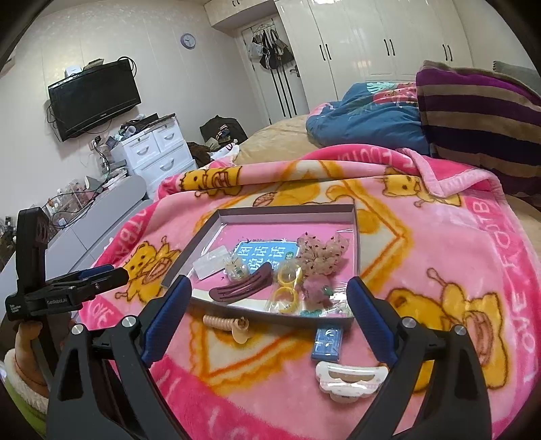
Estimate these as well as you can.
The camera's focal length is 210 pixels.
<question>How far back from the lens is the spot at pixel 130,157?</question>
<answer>The spot at pixel 130,157 sits about 114.1 cm away.</answer>
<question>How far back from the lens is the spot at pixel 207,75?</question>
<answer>The spot at pixel 207,75 sits about 205.3 cm away.</answer>
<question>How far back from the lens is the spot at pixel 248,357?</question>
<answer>The spot at pixel 248,357 sits about 22.1 cm away.</answer>
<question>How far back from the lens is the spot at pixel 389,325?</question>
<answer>The spot at pixel 389,325 sits about 6.8 cm away.</answer>
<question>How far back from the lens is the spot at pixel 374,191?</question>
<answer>The spot at pixel 374,191 sits about 42.6 cm away.</answer>
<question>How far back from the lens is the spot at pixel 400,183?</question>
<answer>The spot at pixel 400,183 sits about 40.6 cm away.</answer>
